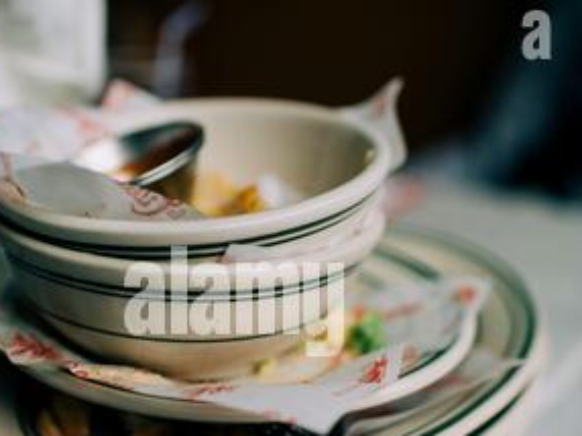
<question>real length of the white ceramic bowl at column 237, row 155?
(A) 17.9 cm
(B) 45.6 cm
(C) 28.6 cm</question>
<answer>A</answer>
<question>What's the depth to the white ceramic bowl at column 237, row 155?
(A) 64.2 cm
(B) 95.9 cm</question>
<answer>A</answer>
